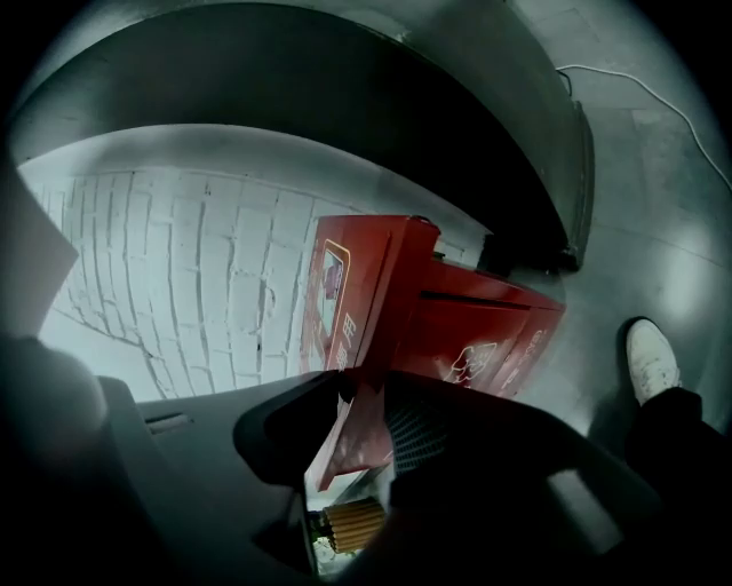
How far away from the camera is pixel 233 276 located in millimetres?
269

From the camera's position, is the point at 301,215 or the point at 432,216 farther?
the point at 432,216

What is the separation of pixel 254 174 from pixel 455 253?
0.458 metres

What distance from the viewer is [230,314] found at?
288mm

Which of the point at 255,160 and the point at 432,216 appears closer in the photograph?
the point at 255,160

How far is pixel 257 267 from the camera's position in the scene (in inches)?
11.00

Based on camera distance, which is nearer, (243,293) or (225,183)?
(225,183)

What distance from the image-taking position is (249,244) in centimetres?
26.1

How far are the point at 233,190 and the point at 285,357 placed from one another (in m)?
0.349

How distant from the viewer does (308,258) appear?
30.5 cm

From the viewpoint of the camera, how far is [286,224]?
27.2 cm

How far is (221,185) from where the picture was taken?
21.0cm

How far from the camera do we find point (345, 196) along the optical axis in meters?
0.283

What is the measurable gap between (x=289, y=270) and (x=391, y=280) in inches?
10.66

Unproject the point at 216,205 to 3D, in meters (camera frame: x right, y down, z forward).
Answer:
(-0.250, -0.138, 0.218)

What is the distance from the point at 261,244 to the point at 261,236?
0.55 inches

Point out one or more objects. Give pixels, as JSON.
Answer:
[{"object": "white shoe", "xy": [652, 355]}, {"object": "red fire extinguisher box", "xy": [492, 332]}, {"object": "dark curved ledge", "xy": [342, 104]}]

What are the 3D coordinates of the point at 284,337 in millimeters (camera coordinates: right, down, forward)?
(-176, 105, 342)
